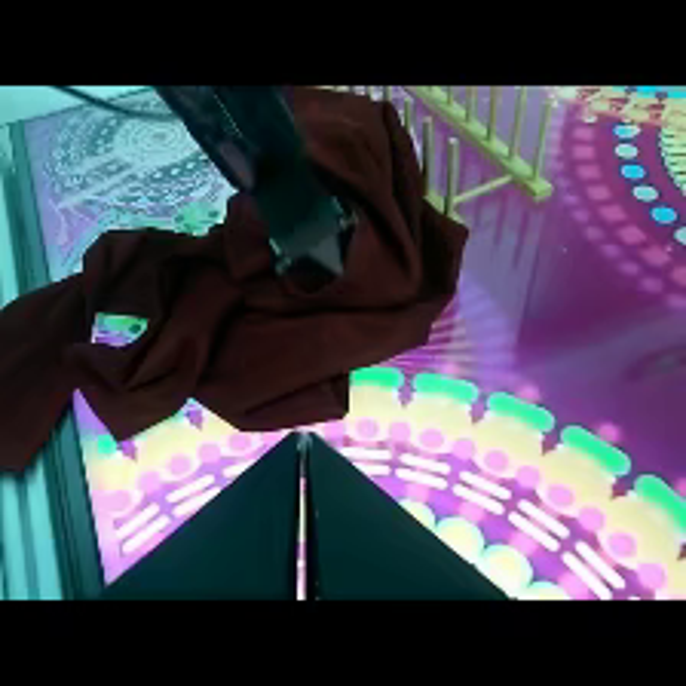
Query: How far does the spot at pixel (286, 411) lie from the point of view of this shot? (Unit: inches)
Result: Estimated at 22.8 inches.
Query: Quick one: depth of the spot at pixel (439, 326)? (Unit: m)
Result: Roughly 0.630 metres from the viewpoint.
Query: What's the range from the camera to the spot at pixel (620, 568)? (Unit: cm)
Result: Somewhere near 47.2 centimetres.
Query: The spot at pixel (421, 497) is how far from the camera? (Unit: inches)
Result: Approximately 20.5 inches.
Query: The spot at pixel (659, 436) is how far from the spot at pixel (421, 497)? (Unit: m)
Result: It comes to 0.186 metres.
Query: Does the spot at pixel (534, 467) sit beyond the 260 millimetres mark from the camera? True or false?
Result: true
